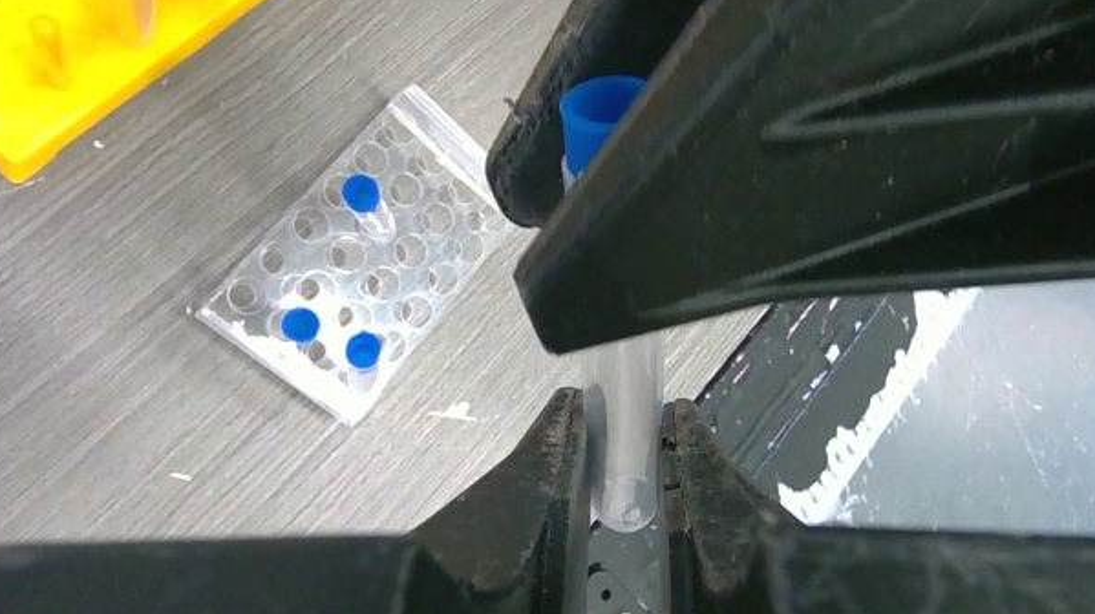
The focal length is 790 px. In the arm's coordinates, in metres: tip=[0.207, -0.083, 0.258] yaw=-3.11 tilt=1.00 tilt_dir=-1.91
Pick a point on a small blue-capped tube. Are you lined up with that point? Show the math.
Small blue-capped tube: pixel (624, 366)
Spot straight below the gripper: (362, 368)
Offset right in the image ≈ -0.018 m, ignoring height (the point only appears right of the landing spot because of the viewpoint)
Offset up in the image ≈ 0.010 m
Image right, in the arm's axes = (cos(yaw), sin(yaw)) = (cos(-3.11), sin(-3.11)) = (-1.000, -0.032)
Image up, in the arm's axes = (-sin(yaw), cos(yaw)) = (0.032, -1.000)
Move = offset right × image right + offset up × image up = -0.018 × (-1.000, -0.032) + 0.010 × (0.032, -1.000) = (0.018, -0.009) m
Goal = tip + move = (0.207, -0.083) + (0.018, -0.009) = (0.225, -0.092) m
Distance to move = √(0.018² + (-0.009)²) = 0.02012 m
Lined up (within 0.02 m)? 0.02012 ≥ 0.02, so no
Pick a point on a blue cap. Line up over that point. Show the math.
Blue cap: pixel (596, 101)
Spot straight below the gripper: (362, 368)
Offset right in the image ≈ -0.031 m, ignoring height (the point only appears right of the landing spot because of the viewpoint)
Offset up in the image ≈ 0.041 m
Image right, in the arm's axes = (cos(yaw), sin(yaw)) = (cos(-3.11), sin(-3.11)) = (-1.000, -0.032)
Image up, in the arm's axes = (-sin(yaw), cos(yaw)) = (0.032, -1.000)
Move = offset right × image right + offset up × image up = -0.031 × (-1.000, -0.032) + 0.041 × (0.032, -1.000) = (0.032, -0.040) m
Goal = tip + move = (0.207, -0.083) + (0.032, -0.040) = (0.239, -0.123) m
Distance to move = √(0.032² + (-0.040)²) = 0.051 m
Lined up to begin with (within 0.02 m)? 0.051 ≥ 0.02, so no
